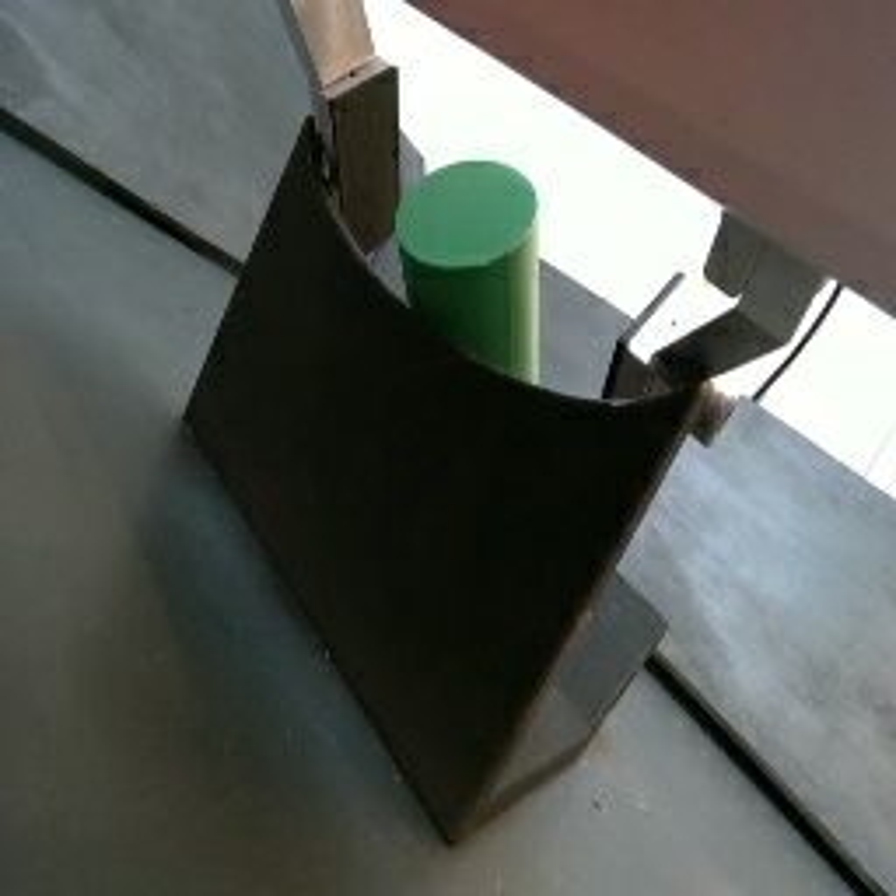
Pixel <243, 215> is 3.0 cm above the table.
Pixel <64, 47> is 4.2 cm above the table.
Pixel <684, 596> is 3.4 cm above the table.
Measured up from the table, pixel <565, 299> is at 12.6 cm.
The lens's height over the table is 5.9 cm.
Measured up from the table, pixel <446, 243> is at 6.9 cm.
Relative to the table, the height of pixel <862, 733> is 4.2 cm.
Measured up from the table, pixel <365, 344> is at 4.5 cm.
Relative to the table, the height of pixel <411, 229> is 6.8 cm.
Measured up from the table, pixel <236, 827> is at 0.0 cm.
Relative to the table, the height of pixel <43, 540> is 0.0 cm.
